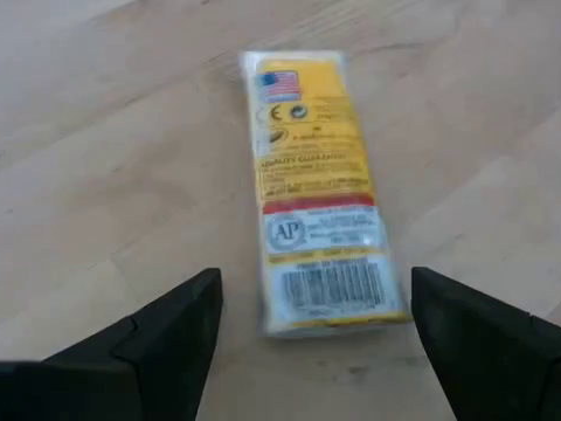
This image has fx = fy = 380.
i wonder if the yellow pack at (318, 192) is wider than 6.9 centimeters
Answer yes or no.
No.
